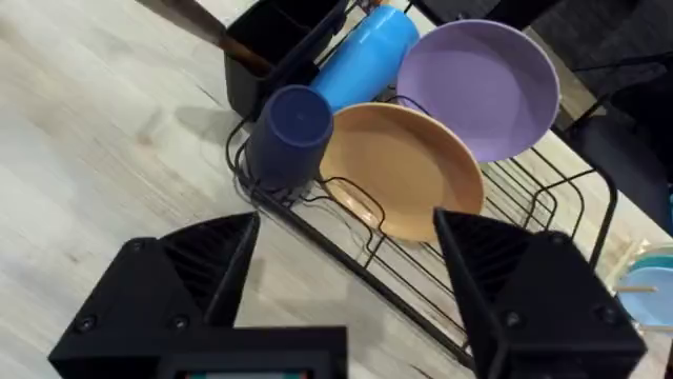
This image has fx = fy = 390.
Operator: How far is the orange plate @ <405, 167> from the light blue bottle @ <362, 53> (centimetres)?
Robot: Roughly 13 cm.
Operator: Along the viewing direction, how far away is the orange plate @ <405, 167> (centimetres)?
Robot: Roughly 39 cm.
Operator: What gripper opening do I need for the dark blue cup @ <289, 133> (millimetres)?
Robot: That'd be about 60 mm.
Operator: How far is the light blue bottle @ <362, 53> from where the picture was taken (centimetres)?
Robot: The camera is 41 cm from the light blue bottle @ <362, 53>.
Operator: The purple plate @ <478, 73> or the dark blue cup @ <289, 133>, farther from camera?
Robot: the purple plate
